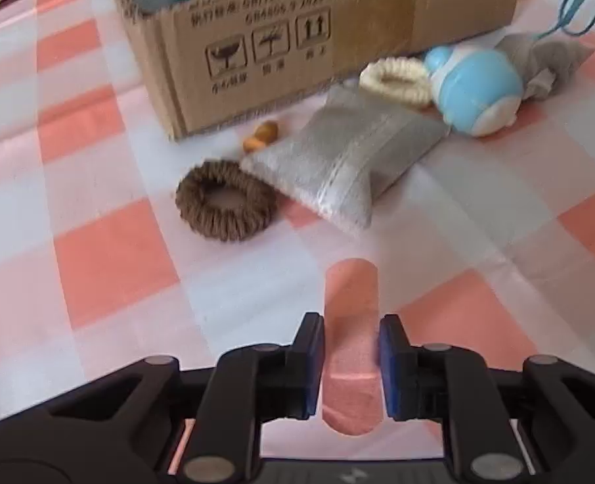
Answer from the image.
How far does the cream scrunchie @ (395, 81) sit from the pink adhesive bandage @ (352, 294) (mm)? 157 millimetres.
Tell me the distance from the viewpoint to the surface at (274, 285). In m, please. 0.201 metres.
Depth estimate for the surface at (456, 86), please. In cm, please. 21.7 centimetres.
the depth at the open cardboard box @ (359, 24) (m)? 0.241 metres.
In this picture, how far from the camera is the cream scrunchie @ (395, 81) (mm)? 264 millimetres.
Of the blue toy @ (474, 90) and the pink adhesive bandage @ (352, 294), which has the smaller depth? The pink adhesive bandage.
